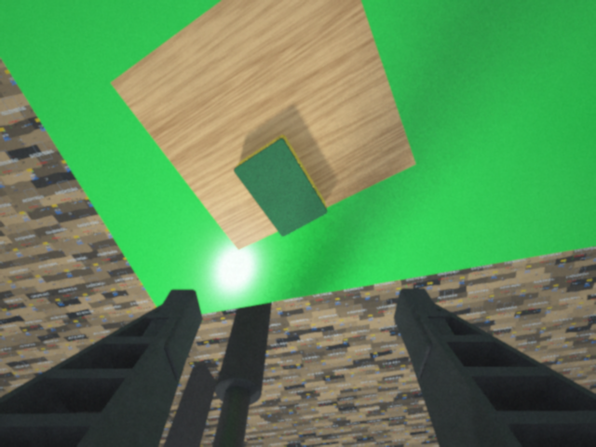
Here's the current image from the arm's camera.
Prompt: Could you estimate how far the sponge at x=281, y=186 is from the camera?
Response: 30.1 cm.

Prompt: Work out how far point x=361, y=189 is from the sponge at x=281, y=186.
Response: 10.8 cm.

Prompt: How much larger is the depth of point x=302, y=357 than that of point x=361, y=189?
Response: 155.1 cm.

Prompt: Which sits further from the lens, point x=324, y=233 or point x=577, y=293?
Response: Point x=577, y=293.

Prompt: Depth reading at point x=189, y=268?
Response: 39.4 cm.

